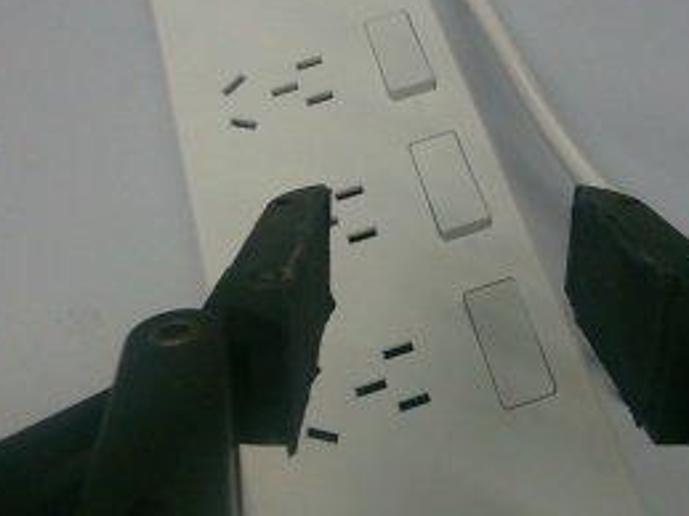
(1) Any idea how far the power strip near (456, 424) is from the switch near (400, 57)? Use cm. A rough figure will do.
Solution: ~10 cm.
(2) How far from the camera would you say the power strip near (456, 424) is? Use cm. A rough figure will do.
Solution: ~14 cm.
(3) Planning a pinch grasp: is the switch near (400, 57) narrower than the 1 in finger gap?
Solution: Yes.
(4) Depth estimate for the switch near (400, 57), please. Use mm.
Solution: ~172 mm.
